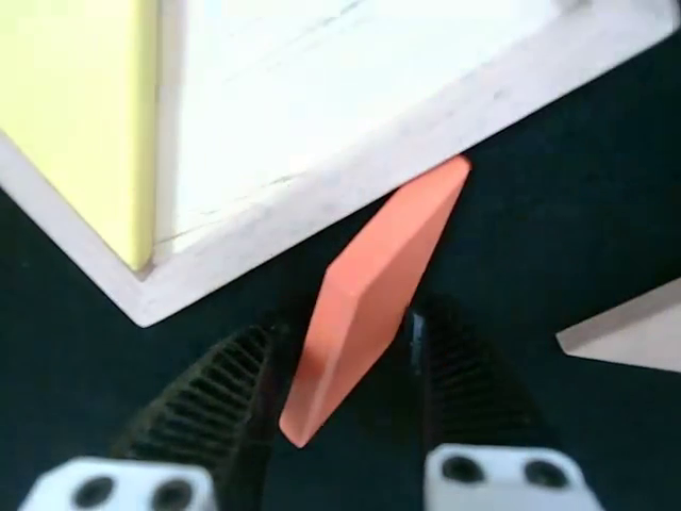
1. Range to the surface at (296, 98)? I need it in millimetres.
94 mm
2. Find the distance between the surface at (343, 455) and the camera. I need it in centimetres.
14.8 cm
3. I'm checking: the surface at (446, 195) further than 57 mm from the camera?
Yes
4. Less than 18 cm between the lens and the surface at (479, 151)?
Yes
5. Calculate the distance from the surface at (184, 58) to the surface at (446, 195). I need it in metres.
0.057 m
